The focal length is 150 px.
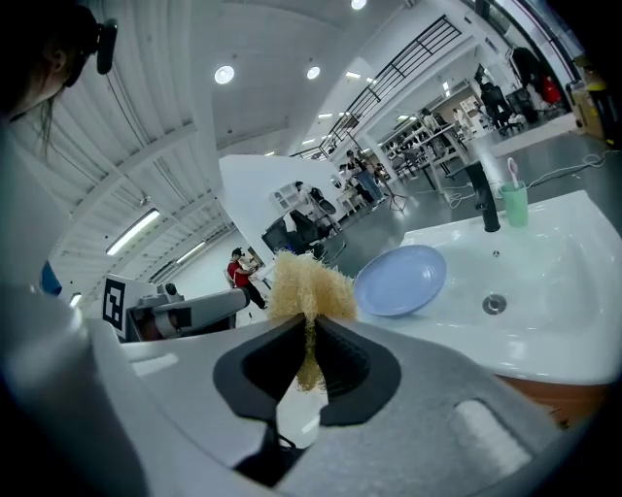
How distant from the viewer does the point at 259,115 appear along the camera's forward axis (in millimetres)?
3662

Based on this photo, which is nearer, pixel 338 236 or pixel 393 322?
pixel 393 322

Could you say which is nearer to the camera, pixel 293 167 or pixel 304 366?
pixel 304 366

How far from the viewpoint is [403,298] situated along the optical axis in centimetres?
29.8

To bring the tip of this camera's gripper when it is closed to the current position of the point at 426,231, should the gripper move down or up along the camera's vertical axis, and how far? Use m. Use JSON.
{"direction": "up", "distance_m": 0.095}

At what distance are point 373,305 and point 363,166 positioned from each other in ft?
11.681

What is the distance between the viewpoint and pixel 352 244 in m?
2.390

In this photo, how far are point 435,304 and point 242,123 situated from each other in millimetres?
5716

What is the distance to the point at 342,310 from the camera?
108 mm

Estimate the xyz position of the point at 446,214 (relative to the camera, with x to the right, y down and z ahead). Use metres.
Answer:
(1.427, -0.313, 1.201)

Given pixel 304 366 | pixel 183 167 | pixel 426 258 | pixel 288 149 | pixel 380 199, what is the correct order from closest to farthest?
pixel 304 366, pixel 426 258, pixel 183 167, pixel 380 199, pixel 288 149

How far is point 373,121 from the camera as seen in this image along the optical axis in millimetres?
3973

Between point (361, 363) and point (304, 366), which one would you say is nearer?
point (361, 363)

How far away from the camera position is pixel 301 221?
216.1cm

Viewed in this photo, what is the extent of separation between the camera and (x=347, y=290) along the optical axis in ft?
0.369

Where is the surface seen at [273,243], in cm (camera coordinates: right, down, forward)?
(-68.5, -1.2, 267.2)

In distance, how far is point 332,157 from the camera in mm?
5696

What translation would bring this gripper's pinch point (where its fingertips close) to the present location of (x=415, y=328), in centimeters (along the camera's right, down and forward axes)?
(19.9, 10.2, 10.6)

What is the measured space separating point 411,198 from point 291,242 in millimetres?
2229

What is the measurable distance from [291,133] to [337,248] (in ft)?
17.608

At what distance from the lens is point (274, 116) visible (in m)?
4.010

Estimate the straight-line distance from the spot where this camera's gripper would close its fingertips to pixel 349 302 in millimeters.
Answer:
39

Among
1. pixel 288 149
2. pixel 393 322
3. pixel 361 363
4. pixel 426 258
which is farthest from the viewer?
pixel 288 149

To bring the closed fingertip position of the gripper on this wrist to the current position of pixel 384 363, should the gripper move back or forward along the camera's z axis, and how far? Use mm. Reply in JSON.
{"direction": "back", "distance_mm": 62}

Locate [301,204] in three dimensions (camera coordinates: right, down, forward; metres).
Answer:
(-0.231, -1.040, 3.782)

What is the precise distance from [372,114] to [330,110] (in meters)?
1.692

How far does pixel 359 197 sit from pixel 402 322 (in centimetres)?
464.4
